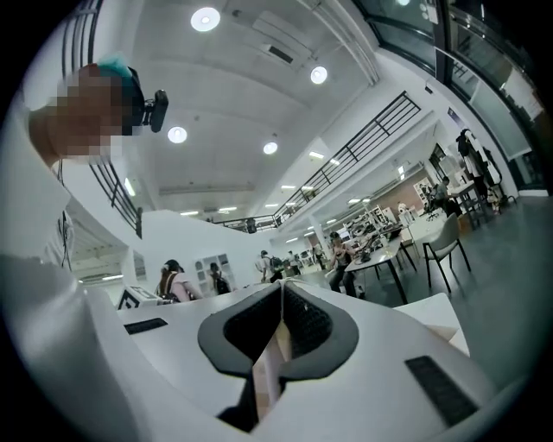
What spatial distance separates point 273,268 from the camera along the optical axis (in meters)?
3.178

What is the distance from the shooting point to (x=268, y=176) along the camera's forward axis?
6623 mm

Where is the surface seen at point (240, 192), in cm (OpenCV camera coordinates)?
(-251.7, -168.0, 735.7)

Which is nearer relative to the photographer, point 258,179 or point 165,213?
point 165,213

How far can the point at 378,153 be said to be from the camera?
2.904 meters

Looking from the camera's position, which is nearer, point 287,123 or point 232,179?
point 287,123

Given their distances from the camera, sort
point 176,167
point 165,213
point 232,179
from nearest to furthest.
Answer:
point 165,213
point 176,167
point 232,179

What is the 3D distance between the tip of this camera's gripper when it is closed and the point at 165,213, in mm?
4449

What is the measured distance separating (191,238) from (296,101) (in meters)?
5.720

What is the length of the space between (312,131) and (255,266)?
17.365 feet

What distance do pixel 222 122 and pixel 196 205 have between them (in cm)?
489.3

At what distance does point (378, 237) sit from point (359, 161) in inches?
118.95

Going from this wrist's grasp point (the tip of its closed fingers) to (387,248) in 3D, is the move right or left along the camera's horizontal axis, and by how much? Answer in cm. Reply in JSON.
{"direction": "right", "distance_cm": 110.0}

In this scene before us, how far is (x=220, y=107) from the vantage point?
3.072 metres

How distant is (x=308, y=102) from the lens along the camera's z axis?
3.840m

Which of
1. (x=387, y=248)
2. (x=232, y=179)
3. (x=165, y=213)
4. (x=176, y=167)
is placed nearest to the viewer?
(x=387, y=248)

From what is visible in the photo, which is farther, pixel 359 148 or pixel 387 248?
pixel 359 148

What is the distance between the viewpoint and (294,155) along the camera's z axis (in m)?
5.247

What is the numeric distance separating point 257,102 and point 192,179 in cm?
427.1

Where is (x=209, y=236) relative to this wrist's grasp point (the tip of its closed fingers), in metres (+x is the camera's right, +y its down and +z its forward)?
(-2.177, 0.409, 3.425)

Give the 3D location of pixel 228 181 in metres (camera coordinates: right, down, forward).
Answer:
(-2.830, -2.008, 6.273)

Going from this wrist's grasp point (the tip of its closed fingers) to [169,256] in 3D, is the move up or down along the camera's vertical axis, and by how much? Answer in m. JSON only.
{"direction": "down", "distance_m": 0.865}

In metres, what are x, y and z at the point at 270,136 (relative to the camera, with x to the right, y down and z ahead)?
(-0.519, -3.474, 4.834)

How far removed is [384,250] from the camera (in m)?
1.343

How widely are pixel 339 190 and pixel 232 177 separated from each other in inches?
196.62

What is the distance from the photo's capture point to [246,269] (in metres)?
3.792

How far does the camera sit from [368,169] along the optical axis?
328.9 centimetres
